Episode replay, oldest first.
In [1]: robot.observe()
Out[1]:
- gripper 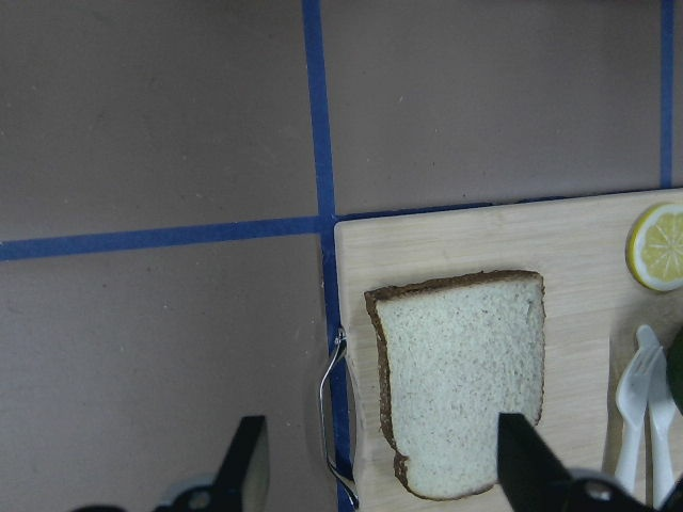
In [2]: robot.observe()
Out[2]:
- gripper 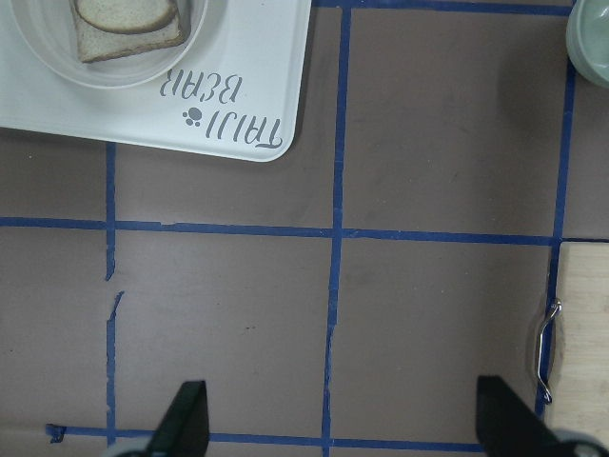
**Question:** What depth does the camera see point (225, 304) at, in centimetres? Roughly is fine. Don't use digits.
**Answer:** Forty-eight centimetres

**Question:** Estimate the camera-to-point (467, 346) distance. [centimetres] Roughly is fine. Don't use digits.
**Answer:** Forty-nine centimetres

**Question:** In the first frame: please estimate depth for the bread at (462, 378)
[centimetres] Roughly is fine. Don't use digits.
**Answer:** Thirty centimetres

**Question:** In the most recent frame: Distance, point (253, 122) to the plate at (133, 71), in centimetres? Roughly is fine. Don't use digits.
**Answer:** Fourteen centimetres

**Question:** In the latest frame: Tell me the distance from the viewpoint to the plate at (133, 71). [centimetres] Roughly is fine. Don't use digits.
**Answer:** Forty-six centimetres

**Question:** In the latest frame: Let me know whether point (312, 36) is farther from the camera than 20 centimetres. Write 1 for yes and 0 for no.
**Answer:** 1

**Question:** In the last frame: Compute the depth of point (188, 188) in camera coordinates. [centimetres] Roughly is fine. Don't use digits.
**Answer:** Forty-seven centimetres

